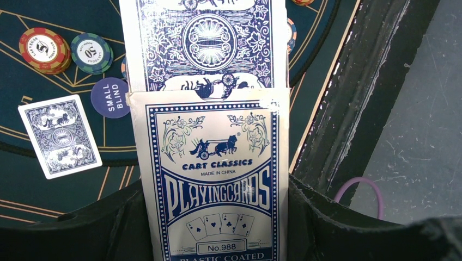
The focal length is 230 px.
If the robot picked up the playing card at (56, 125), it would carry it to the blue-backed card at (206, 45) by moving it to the right in the frame.
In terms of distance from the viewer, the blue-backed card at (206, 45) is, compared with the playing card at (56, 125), closer.
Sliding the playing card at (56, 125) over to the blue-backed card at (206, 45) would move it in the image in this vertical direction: up.
